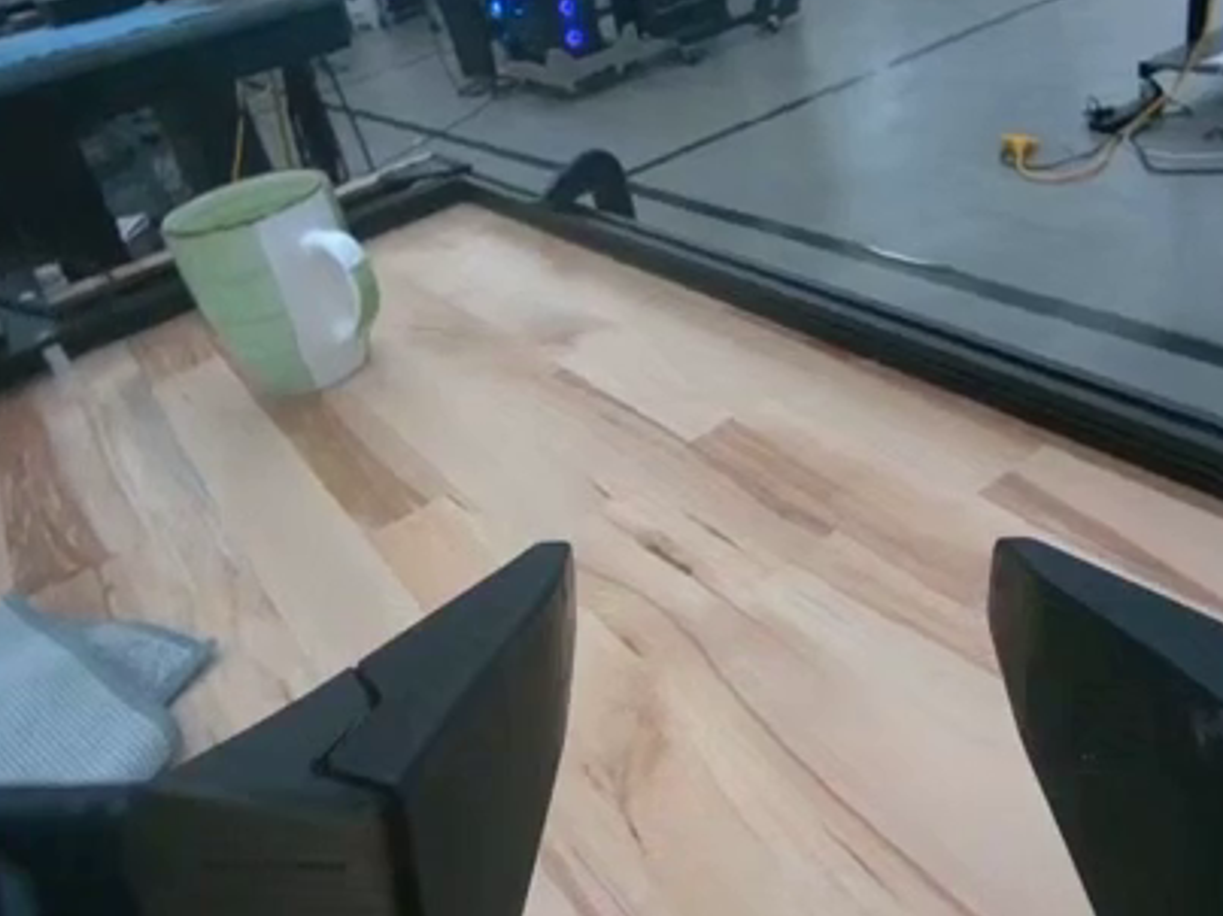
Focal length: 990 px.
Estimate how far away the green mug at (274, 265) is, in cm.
53.5
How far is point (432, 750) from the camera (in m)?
0.064
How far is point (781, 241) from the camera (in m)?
2.816
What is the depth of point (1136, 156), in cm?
284.7
